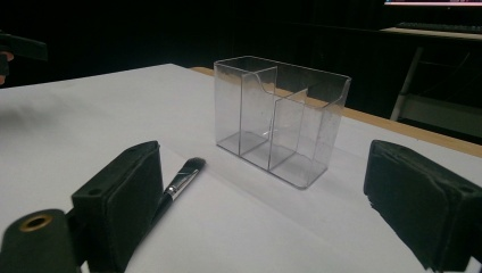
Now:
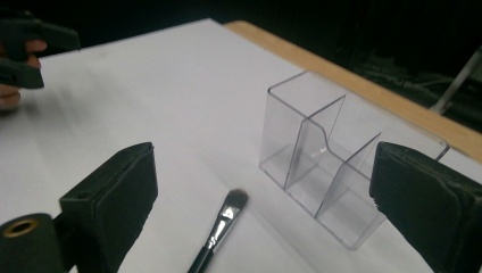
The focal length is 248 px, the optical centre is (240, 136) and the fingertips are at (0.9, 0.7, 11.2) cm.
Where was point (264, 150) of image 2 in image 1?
[217, 133]
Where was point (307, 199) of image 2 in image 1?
[260, 161]
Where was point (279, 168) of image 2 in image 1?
[233, 144]
